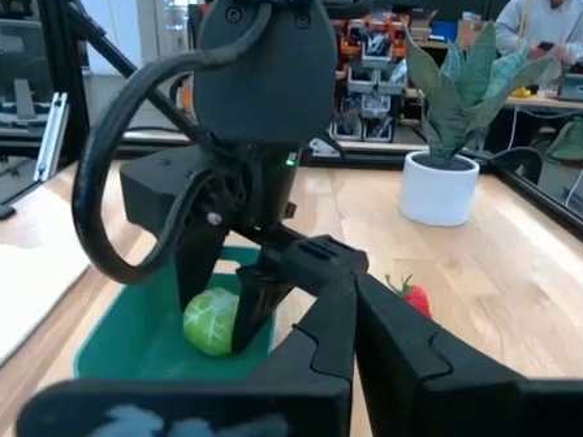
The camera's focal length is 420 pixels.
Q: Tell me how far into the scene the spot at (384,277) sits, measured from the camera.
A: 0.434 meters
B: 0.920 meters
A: A
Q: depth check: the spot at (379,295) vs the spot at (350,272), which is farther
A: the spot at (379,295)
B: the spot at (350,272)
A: B
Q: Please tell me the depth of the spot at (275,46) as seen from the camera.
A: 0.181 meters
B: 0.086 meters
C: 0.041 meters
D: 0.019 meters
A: A
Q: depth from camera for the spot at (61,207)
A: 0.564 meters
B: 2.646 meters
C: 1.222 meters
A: A
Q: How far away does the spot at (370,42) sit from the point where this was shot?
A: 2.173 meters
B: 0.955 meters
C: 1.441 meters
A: A
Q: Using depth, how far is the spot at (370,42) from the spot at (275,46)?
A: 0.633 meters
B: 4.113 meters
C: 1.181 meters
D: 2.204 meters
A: D
